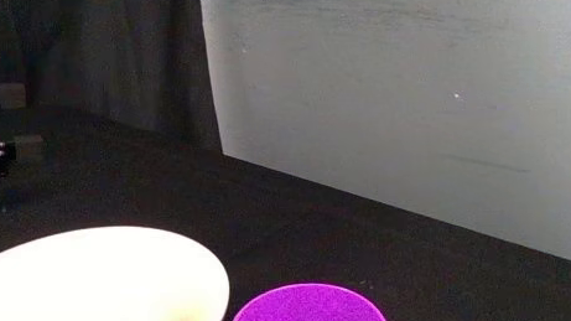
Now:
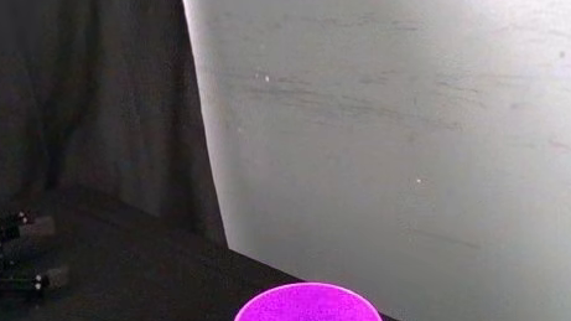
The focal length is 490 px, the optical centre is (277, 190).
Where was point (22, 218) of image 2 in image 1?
out of view
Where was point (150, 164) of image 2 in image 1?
[142, 88]
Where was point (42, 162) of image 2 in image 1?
[17, 77]
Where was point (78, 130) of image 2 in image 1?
[60, 42]
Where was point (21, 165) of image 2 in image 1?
out of view
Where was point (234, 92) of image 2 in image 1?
[240, 6]
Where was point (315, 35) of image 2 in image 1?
out of view
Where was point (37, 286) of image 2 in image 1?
out of view
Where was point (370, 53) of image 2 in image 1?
out of view
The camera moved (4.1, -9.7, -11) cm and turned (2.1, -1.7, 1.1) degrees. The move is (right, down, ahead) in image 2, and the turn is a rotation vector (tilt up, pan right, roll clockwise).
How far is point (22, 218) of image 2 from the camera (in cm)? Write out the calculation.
Same point in image 1: out of view, so can't triangulate
Depth by eye ≈ 51.2 cm
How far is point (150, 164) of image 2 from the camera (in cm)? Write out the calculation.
Same point in image 1: (142, 88)
Lens distortion: small
Without the rotation = (142, 88) rotated by (-2.1, 1.7, -1.1) degrees = (157, 110)
Parallax in y = 110 - 164 = -54 px
Pixels from centre = 110 - 190 = -80 px
Depth = (focal length · move down - pixels from centre · move ahead) / parallax = (490 · (-9.7) - (-80) · (-11)) / (-54) = (-4753 - 880) / (-54) = -5633 / (-54) = 104.3 cm
